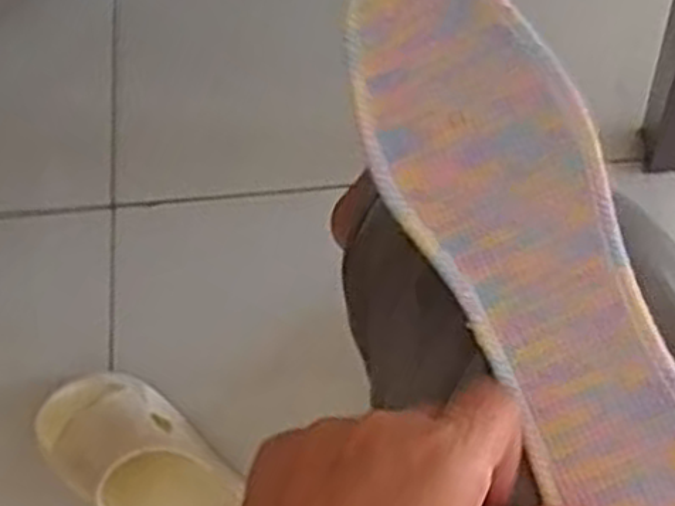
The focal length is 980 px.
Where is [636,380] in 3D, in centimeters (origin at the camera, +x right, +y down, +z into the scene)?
(10.1, 4.3, 32.1)

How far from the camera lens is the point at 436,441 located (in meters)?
0.281

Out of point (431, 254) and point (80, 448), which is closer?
point (431, 254)

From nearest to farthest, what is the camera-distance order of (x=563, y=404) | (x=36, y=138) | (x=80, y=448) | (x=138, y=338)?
1. (x=563, y=404)
2. (x=80, y=448)
3. (x=138, y=338)
4. (x=36, y=138)

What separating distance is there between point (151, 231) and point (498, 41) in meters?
0.698

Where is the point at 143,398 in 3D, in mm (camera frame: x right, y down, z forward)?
(-176, 134, 914)

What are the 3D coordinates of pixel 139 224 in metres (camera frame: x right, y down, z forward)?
(-0.199, -0.029, 1.012)

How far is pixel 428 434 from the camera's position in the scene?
28.2 centimetres

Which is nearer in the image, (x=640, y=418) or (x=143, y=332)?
(x=640, y=418)

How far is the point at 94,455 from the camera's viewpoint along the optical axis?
2.931 feet

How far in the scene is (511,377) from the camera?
0.336 m

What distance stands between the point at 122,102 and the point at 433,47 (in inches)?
28.70

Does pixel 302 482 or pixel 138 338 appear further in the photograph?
pixel 138 338

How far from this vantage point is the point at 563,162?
1.134 ft

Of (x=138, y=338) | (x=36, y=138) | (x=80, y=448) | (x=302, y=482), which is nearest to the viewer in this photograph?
(x=302, y=482)

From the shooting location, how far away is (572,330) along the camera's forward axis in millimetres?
333

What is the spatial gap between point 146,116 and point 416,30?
70.2 cm

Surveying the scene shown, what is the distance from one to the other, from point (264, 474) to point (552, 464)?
98mm

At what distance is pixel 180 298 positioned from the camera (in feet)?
3.324

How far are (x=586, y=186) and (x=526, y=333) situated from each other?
57 millimetres

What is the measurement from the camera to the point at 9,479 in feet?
3.648

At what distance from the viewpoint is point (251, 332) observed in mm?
1011
